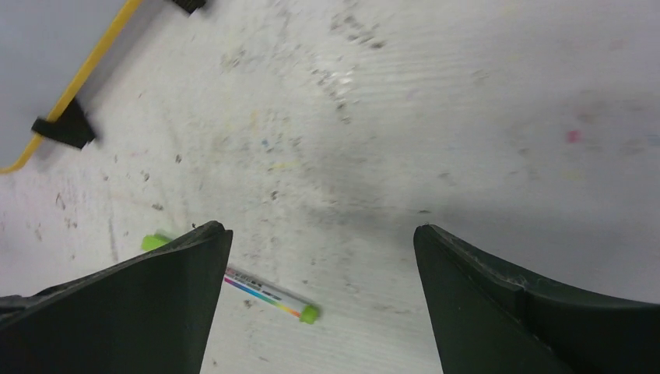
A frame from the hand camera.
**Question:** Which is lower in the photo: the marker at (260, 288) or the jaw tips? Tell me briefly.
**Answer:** The marker at (260, 288) is lower in the photo.

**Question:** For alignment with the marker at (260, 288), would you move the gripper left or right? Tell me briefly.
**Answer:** From what I can see, left.

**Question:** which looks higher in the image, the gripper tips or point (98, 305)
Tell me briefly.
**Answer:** In the image, the gripper tips appear higher than point (98, 305).

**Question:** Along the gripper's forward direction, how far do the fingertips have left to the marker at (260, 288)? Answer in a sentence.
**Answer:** That'd be 1.0 cm.

